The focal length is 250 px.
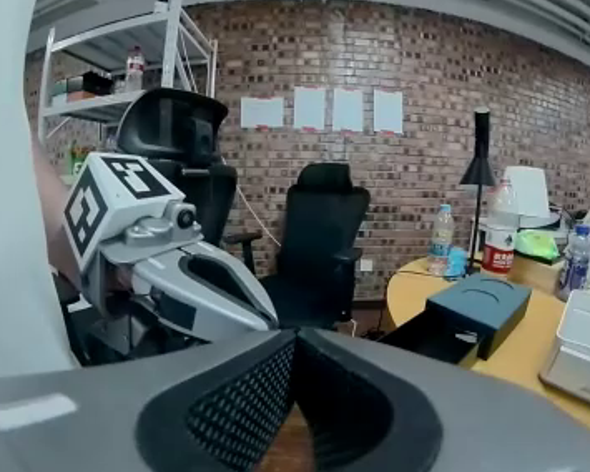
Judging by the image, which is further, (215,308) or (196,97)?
(196,97)

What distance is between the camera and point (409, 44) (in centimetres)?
135.6

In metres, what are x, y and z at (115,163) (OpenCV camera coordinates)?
(-0.144, -0.055, 0.170)

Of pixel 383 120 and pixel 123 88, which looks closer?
pixel 123 88

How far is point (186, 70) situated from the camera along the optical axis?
1.417m

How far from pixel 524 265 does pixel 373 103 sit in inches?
52.45

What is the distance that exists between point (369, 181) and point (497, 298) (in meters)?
1.300

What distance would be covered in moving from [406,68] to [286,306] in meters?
1.672

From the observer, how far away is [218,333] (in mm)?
157

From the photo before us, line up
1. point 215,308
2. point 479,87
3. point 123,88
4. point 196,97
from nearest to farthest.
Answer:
point 215,308
point 196,97
point 123,88
point 479,87

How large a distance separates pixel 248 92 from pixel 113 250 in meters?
1.672

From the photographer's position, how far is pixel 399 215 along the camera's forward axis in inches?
65.54

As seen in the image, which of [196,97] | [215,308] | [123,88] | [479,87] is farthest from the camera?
[479,87]

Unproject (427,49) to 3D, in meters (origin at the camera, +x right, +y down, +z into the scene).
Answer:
(0.939, -1.287, 1.353)

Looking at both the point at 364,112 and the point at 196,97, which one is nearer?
the point at 196,97

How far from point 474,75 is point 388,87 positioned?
70.1cm

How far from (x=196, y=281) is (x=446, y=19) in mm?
2267

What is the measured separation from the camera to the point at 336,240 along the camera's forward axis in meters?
1.284

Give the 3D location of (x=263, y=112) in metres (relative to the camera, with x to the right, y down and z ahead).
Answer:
(-0.211, -0.816, 1.530)

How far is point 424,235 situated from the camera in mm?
1689

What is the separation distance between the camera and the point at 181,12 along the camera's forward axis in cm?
91.6

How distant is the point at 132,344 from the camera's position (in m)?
0.181

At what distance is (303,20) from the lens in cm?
136.2
